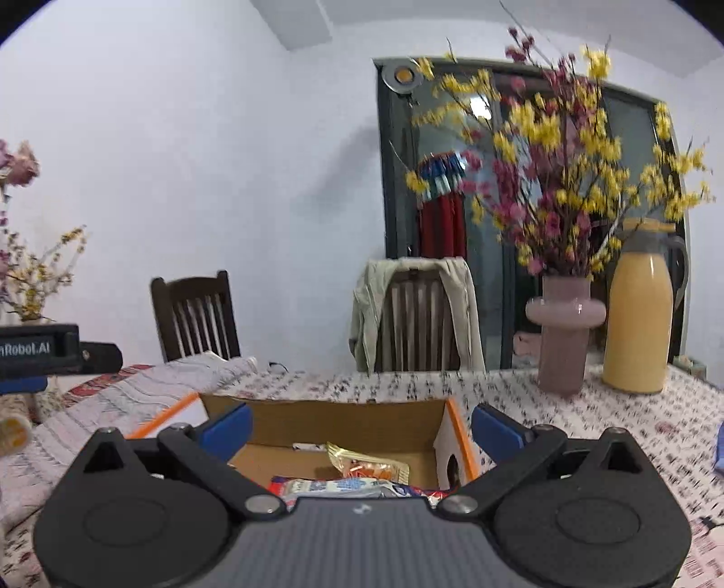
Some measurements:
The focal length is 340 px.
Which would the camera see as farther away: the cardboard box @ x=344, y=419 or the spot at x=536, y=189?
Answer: The spot at x=536, y=189.
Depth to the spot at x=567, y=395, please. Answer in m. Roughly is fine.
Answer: 0.49 metres.
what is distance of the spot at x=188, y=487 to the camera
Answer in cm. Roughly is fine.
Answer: 6 centimetres.
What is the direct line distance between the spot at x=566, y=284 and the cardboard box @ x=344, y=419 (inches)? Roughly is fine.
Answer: 16 inches.
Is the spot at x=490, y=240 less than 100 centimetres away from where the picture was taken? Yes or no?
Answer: No.
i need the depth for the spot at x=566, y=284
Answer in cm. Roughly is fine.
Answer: 48 centimetres.
